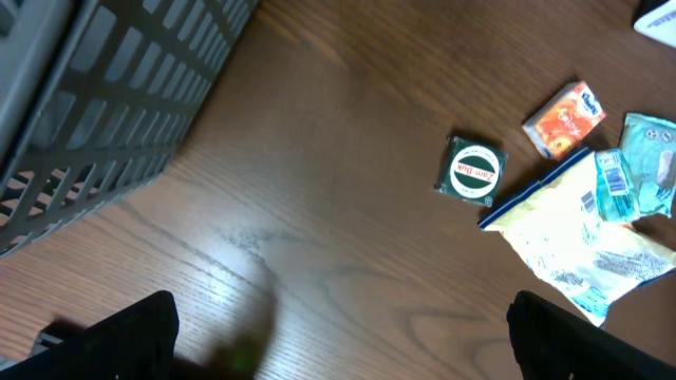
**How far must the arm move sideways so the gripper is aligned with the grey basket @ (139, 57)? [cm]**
9.9 cm left.

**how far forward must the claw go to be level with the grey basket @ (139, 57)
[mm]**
Around 110 mm to go.

